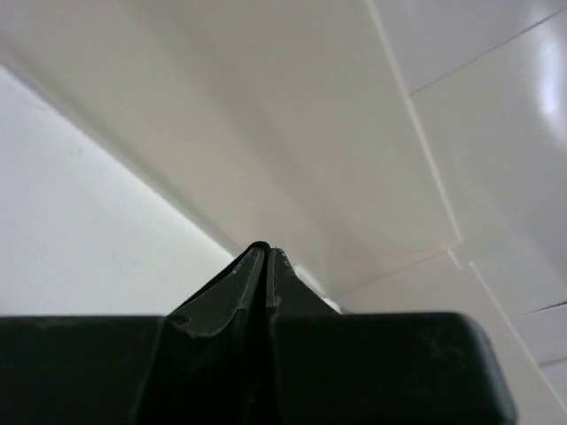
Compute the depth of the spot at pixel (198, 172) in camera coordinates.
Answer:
Maybe 75.2 cm.
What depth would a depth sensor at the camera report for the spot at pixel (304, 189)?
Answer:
Depth: 80.1 cm.
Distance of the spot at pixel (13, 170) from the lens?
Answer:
46.6 cm or so.
